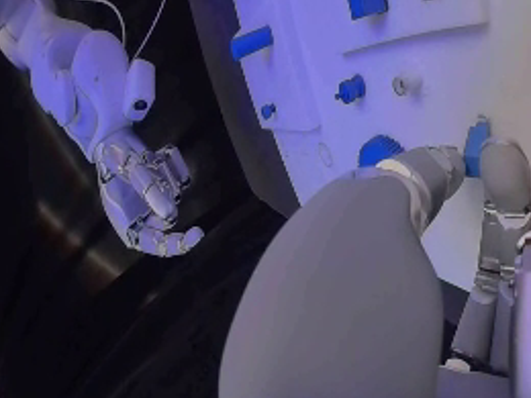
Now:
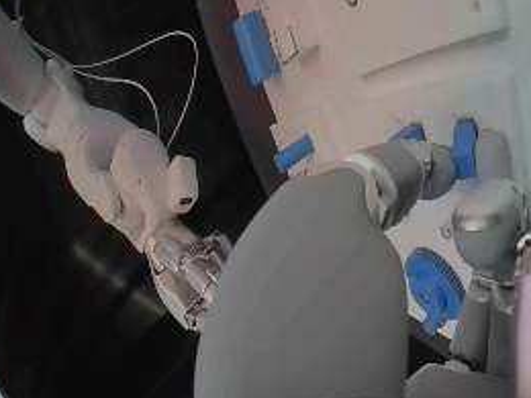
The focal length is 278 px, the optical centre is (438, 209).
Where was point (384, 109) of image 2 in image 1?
out of view
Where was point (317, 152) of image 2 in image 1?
[276, 42]
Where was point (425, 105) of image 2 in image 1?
out of view
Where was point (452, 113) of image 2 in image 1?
out of view
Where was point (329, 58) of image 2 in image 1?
out of view
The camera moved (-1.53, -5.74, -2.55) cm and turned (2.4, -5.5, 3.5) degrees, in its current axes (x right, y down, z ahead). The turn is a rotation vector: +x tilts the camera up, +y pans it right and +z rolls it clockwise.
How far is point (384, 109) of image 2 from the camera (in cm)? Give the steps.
Same point in image 1: out of view, so can't triangulate
Estimated depth ≈ 17.1 cm
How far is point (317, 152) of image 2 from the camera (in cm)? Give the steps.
Same point in image 1: (276, 42)
Lens distortion: too large to triangulate
Estimated depth ≈ 24.9 cm
